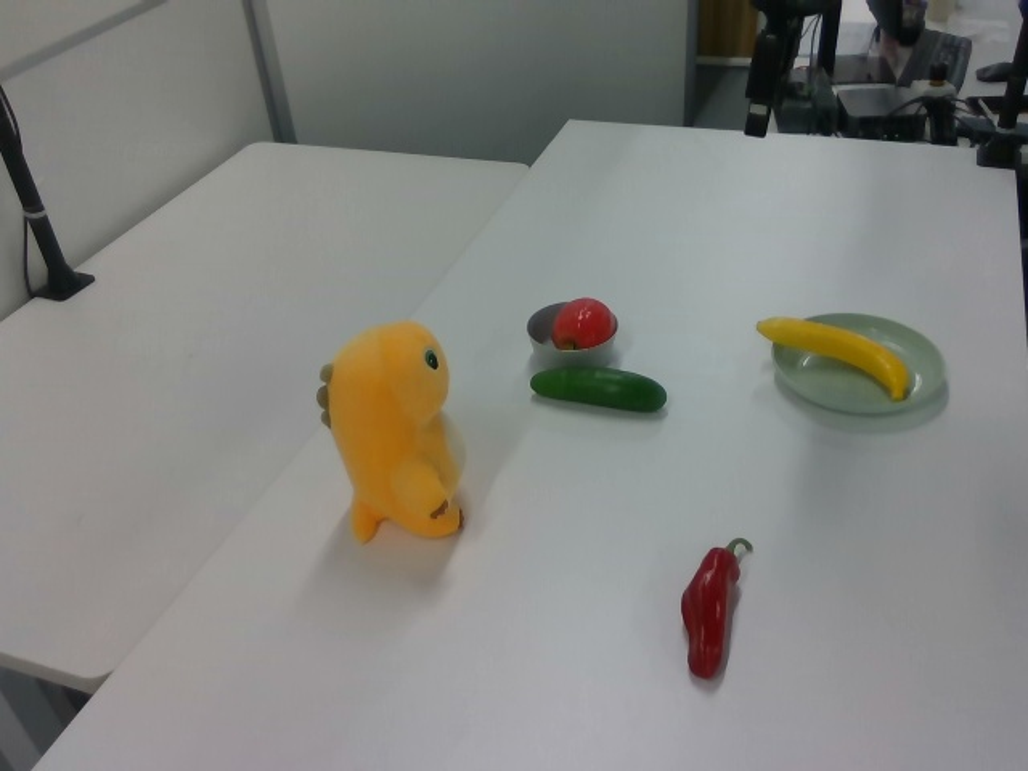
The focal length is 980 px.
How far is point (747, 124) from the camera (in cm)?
99.4
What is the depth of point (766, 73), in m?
0.936
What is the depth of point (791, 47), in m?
0.960
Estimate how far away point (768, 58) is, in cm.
93.0
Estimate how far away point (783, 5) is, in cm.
92.8
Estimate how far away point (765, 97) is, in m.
0.947
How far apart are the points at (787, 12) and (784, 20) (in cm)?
0.8
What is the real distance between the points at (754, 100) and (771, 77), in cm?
3.4
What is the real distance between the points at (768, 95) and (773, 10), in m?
0.079
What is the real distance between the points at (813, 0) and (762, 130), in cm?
12.8
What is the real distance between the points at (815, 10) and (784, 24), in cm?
3.1
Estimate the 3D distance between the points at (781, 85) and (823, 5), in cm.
11.8
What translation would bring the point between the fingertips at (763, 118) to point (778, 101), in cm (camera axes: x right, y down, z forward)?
2.3, -2.5, 2.8
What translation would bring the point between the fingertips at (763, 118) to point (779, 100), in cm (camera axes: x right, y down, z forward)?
2.4, -2.6, 2.6
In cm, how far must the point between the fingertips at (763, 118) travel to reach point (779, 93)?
4.5
